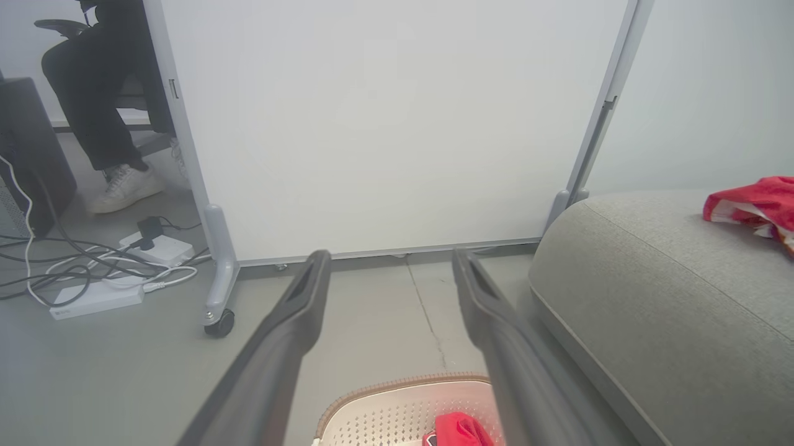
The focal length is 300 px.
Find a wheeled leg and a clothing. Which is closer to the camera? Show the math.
Wheeled leg: at (216, 316), depth ≈ 62.0 cm
Clothing: at (89, 64), depth ≈ 88.1 cm
Comparison: 62.0 < 88.1
Closer: wheeled leg
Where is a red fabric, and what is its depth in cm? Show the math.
Location: (459, 428)
Endpoints: (435, 428), (484, 428)
Size in pixels = 484 - 435 = 49 px
Actual size ≈ 7.0 cm
Distance = focal length × actual size / size in pixels = 300 × 7.0 / 49 = 42.9 cm
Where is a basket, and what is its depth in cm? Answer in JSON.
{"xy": [384, 414], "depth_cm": 43.0}
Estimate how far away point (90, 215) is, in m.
1.060
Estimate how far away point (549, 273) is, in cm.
61.8
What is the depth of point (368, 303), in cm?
75.9
